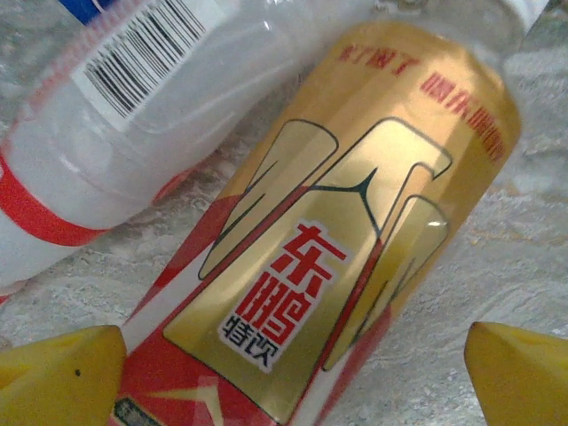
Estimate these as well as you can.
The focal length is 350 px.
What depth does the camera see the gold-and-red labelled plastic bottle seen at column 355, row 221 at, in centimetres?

around 8.5 cm

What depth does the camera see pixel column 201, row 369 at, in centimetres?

around 8.7 cm

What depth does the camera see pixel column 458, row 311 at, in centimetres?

around 14.8 cm

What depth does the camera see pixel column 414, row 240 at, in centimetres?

around 8.6 cm

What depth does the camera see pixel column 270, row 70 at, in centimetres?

around 10.6 cm

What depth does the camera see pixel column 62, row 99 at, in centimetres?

around 10.3 cm

